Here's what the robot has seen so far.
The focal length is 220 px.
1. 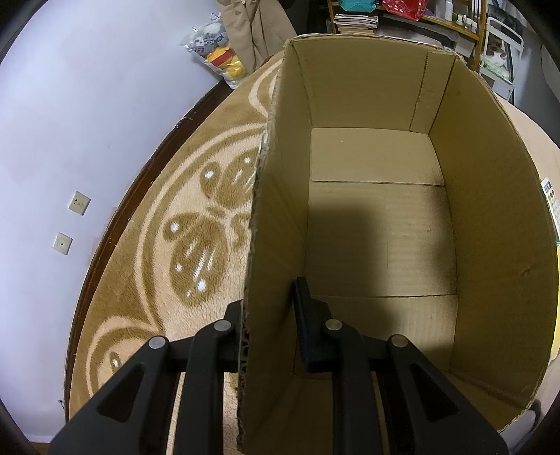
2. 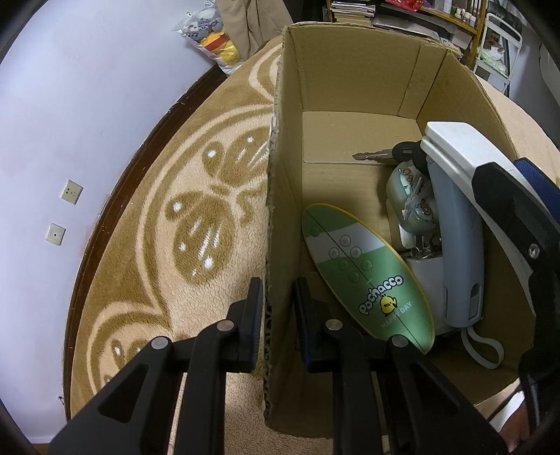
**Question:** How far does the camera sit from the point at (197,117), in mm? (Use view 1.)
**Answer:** 980 mm

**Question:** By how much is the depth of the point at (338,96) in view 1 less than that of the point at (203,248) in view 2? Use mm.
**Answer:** 45 mm

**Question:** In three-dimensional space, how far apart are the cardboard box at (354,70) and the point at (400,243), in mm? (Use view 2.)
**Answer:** 153 mm

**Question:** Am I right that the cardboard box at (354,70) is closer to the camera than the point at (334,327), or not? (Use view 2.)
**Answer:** No

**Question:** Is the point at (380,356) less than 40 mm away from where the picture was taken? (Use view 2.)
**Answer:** No

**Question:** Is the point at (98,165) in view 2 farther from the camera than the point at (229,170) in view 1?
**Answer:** Yes

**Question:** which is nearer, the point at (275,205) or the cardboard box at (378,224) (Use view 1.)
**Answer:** The point at (275,205)

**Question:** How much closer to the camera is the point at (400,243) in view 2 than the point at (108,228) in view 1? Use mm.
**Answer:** 672 mm

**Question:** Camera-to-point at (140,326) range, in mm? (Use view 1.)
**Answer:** 199 mm

